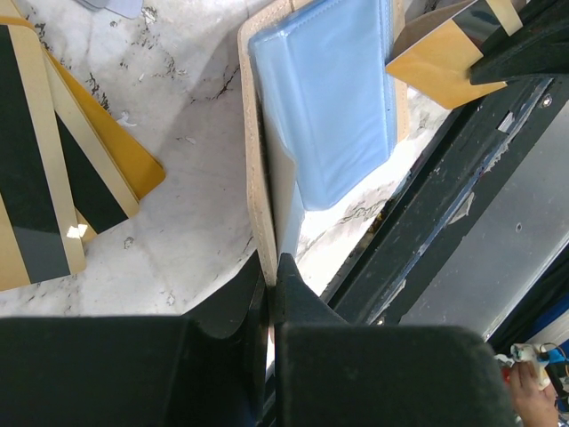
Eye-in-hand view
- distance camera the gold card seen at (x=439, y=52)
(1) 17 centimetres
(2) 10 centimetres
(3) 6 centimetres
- 1
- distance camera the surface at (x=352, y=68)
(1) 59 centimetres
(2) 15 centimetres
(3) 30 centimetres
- 2
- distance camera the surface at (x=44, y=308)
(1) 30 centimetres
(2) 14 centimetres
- 2
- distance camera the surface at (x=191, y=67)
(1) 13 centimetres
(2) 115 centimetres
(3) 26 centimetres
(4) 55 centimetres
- 1
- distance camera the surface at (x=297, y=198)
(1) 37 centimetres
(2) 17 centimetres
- 2
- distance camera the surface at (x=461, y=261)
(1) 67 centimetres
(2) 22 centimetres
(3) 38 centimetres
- 3
